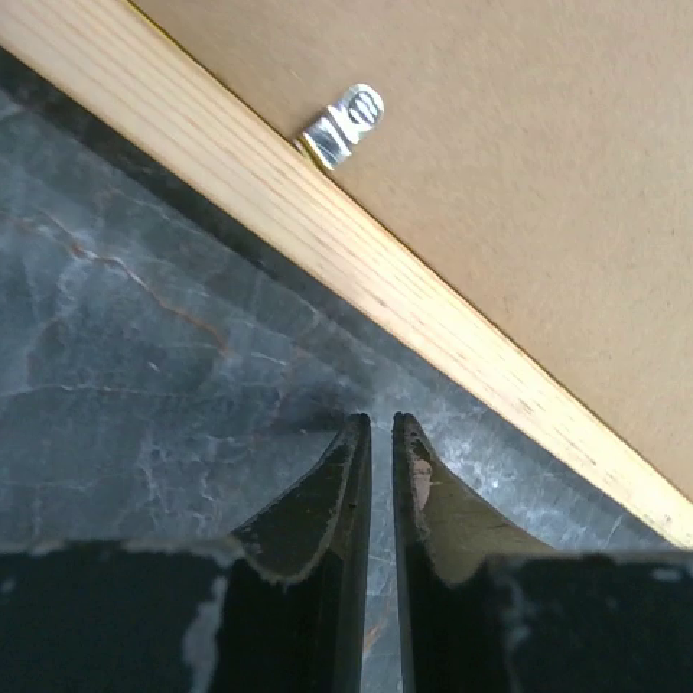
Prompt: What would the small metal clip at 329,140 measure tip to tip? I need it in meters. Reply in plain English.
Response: close to 0.017 m

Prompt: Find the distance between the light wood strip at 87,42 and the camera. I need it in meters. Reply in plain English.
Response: The camera is 0.085 m from the light wood strip at 87,42.

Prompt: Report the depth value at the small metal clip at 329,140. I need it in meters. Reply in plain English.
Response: 0.112 m.

